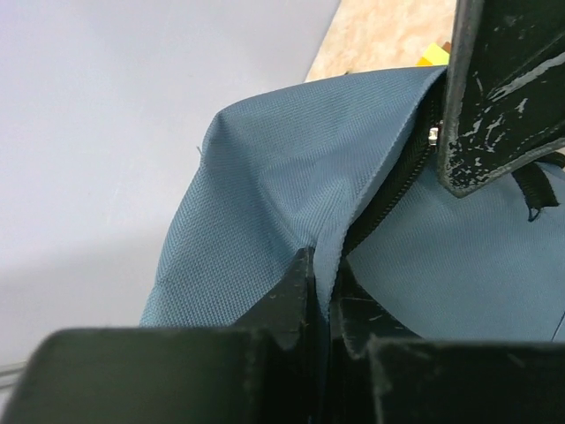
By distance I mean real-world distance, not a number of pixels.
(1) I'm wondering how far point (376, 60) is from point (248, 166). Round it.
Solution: Roughly 18 inches
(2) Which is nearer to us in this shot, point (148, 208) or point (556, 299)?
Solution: Point (556, 299)
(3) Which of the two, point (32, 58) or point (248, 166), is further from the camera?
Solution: Point (32, 58)
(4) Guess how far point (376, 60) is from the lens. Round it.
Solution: Roughly 21 inches
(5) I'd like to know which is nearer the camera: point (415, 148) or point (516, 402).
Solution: Point (516, 402)
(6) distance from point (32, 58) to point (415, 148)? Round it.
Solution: Roughly 19 inches
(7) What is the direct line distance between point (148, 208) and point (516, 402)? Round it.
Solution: Roughly 26 inches
